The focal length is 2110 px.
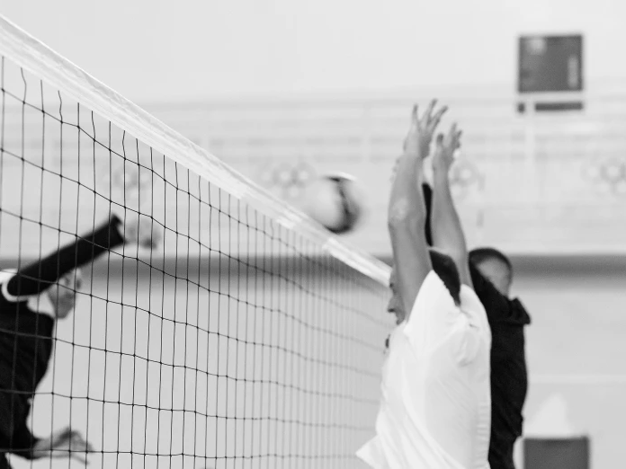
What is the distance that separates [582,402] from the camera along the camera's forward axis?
16573 mm

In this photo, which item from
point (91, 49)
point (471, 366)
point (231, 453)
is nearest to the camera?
point (471, 366)

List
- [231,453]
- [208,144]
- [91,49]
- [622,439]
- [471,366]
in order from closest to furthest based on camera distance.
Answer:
1. [471,366]
2. [231,453]
3. [622,439]
4. [208,144]
5. [91,49]

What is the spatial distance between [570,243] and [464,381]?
1193 centimetres

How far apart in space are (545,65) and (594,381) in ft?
12.4

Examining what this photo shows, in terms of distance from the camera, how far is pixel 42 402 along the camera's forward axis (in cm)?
1643

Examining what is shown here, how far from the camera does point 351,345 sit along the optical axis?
1539 centimetres

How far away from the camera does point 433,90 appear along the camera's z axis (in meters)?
21.4

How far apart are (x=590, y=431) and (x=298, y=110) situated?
25.3ft

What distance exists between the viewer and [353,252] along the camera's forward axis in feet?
28.5

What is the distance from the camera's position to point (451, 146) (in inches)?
287

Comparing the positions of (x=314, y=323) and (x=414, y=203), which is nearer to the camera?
(x=414, y=203)

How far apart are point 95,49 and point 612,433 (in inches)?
387

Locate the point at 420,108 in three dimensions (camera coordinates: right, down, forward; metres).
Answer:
(1.14, -1.34, 22.36)

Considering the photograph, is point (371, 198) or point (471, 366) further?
point (371, 198)

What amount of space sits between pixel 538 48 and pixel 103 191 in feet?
13.6

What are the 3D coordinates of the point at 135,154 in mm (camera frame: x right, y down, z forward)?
(-1705, -773, 20289)

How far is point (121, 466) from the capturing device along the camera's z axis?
39.4ft

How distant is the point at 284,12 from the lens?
2326cm

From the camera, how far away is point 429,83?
22084 mm

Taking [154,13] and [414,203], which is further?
[154,13]

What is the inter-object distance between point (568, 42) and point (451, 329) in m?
13.6

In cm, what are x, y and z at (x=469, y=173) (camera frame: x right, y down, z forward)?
(134, -52, 1810)
